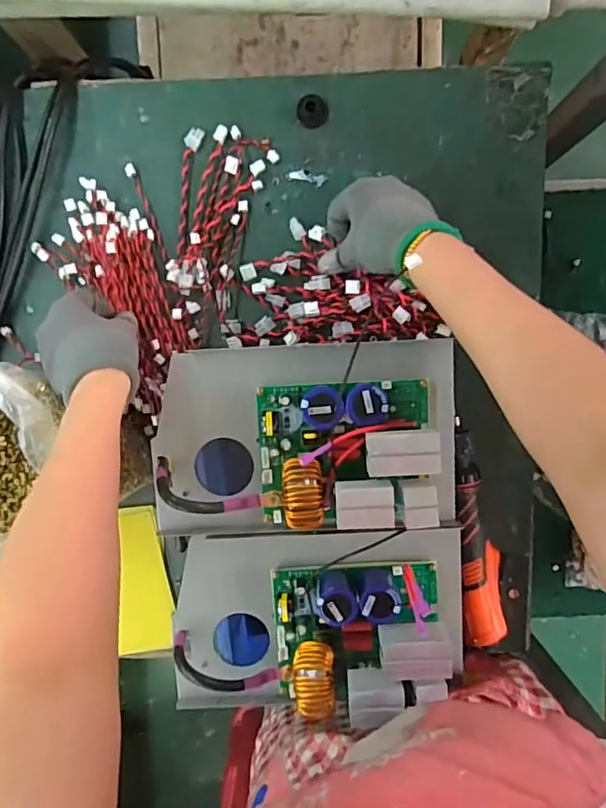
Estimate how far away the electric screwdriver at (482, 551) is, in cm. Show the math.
Edges: (459, 419), (476, 649)
True size across the view ≈ 24.2 cm
Size in pixels = √((476 - 459)² + (649 - 419)²) = 231 px
Focal length ≈ 550 px
Depth = focal length × true size / size in pixels = 550 × 24.2 / 231 = 57.6 cm
